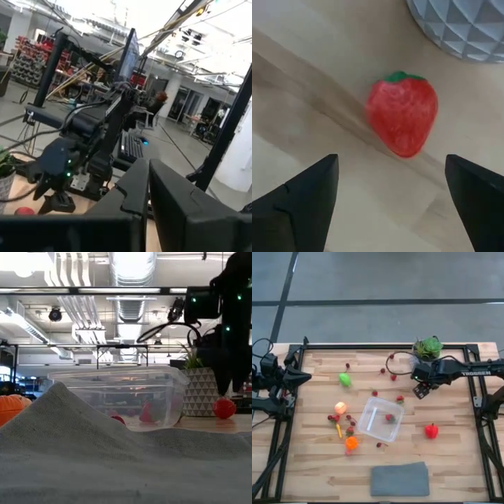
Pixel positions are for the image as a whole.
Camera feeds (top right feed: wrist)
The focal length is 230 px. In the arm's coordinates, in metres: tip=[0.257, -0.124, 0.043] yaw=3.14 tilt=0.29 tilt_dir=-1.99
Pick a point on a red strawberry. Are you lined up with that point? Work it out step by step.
Red strawberry: at (402, 122)
Where the gripper would land: (381, 144)
Offset right in the image ≈ 0.007 m
Offset up in the image ≈ 0.019 m
Image right, in the arm's axes = (cos(yaw), sin(yaw)) = (cos(3.14), sin(3.14)) = (-1.000, 0.002)
Image up, in the arm's axes = (-sin(yaw), cos(yaw)) = (-0.002, -1.000)
Move = offset right * image right + offset up * image up = 0.007 * (-1.000, 0.002) + 0.019 * (-0.002, -1.000) = (-0.007, -0.019) m
New position = tip + move = (0.257, -0.124) + (-0.007, -0.019) = (0.250, -0.143) m
Length of the move = sqrt((-0.007)^2 + (-0.019)^2) = 0.02025 m
Lined up (within 0.02 m)? 0.02025 >= 0.02, so no
